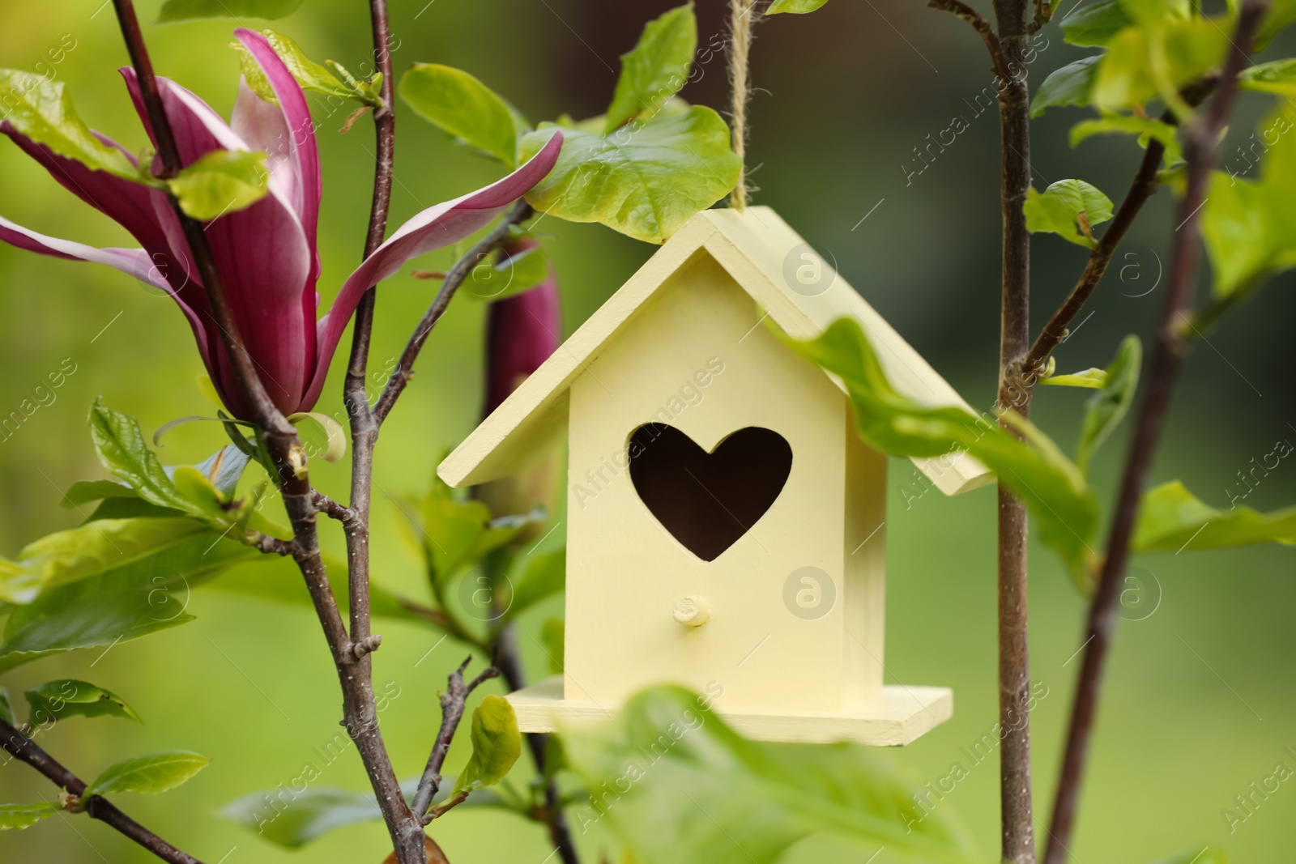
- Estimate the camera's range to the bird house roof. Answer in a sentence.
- The bird house roof appears at a camera distance of 449 millimeters.
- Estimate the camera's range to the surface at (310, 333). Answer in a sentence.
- The surface at (310, 333) appears at a camera distance of 414 millimeters.
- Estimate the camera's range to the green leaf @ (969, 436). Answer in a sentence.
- The green leaf @ (969, 436) appears at a camera distance of 324 millimeters.
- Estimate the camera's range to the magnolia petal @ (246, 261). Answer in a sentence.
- The magnolia petal @ (246, 261) appears at a camera distance of 393 millimeters.
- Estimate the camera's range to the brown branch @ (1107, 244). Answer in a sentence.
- The brown branch @ (1107, 244) appears at a camera distance of 405 millimeters.
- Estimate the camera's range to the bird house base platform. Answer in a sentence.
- The bird house base platform appears at a camera distance of 442 millimeters.
